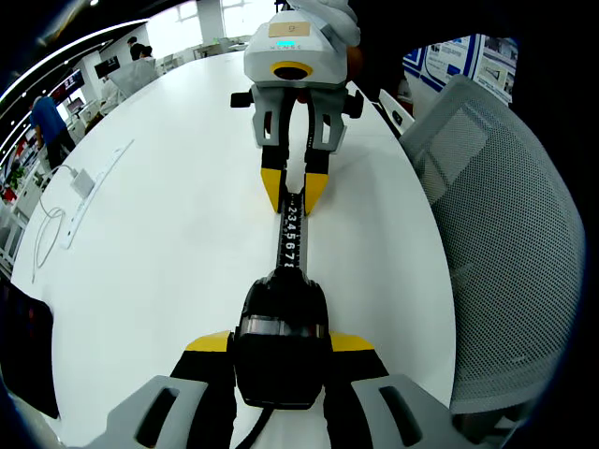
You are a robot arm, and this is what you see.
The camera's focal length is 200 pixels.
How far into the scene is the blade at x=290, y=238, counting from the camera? 18.9 centimetres from the camera.
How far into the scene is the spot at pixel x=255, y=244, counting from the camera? 19.4 centimetres from the camera.
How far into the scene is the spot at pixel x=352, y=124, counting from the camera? 31.4 centimetres from the camera.
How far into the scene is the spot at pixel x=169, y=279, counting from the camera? 17.4 centimetres from the camera.
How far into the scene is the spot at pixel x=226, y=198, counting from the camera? 22.3 centimetres from the camera.
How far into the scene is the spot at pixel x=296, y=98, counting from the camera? 16.4 centimetres from the camera.
